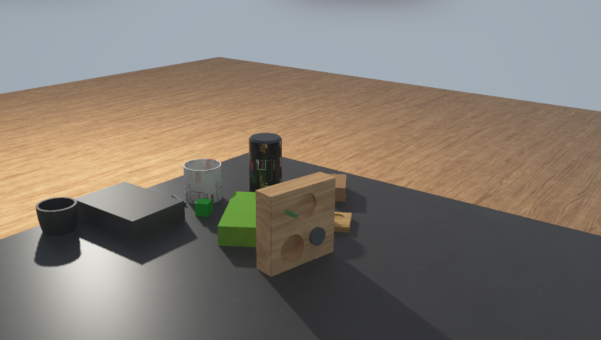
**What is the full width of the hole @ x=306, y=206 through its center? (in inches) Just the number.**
1.6

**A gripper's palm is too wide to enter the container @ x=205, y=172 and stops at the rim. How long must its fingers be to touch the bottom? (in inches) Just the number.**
2.7

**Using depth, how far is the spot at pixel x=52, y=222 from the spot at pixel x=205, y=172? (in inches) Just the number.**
11.4

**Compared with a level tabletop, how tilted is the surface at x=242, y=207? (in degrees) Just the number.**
0

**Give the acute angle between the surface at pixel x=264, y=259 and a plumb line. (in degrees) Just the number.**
0

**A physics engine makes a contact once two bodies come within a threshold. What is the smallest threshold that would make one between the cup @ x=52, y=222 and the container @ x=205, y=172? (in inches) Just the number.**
8.3

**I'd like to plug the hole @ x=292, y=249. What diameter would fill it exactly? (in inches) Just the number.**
1.9

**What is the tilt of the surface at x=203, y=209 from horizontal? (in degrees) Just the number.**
90

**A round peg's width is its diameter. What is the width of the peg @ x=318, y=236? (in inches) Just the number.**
1.2

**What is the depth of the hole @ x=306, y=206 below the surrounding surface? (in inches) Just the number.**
0.3

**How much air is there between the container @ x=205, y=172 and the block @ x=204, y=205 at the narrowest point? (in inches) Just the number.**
1.2

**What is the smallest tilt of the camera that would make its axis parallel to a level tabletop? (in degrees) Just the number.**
19

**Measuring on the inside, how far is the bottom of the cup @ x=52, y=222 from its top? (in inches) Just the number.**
1.8

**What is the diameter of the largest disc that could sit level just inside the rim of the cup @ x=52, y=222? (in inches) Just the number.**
2.3

